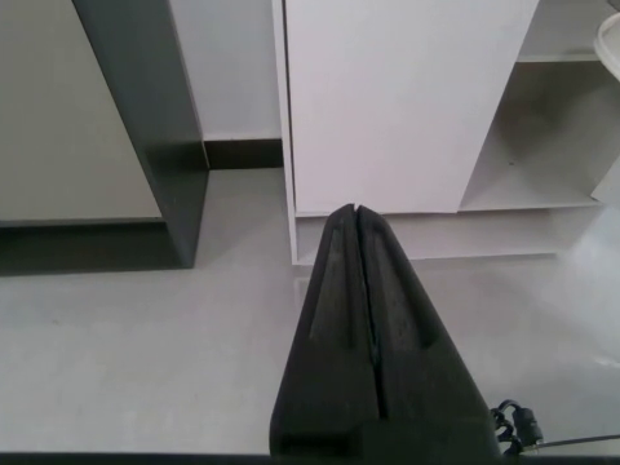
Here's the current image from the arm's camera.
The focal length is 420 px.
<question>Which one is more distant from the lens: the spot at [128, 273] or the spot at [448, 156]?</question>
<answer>In this photo, of the spot at [128, 273] and the spot at [448, 156], the more distant one is the spot at [128, 273].</answer>
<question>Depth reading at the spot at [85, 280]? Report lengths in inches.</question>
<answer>Relative to the camera, the spot at [85, 280] sits at a depth of 31.3 in.</answer>
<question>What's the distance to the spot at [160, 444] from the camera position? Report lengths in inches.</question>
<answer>The camera sees the spot at [160, 444] at a depth of 24.6 in.</answer>
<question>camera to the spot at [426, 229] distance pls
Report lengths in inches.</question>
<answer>In this image, the depth of the spot at [426, 229] is roughly 31.9 in.</answer>
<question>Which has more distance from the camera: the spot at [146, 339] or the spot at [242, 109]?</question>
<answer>Checking the spot at [242, 109] against the spot at [146, 339], the farther from the camera turns out to be the spot at [242, 109].</answer>
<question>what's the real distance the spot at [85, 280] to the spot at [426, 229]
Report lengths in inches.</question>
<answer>The vector from the spot at [85, 280] to the spot at [426, 229] has a length of 25.6 in.</answer>
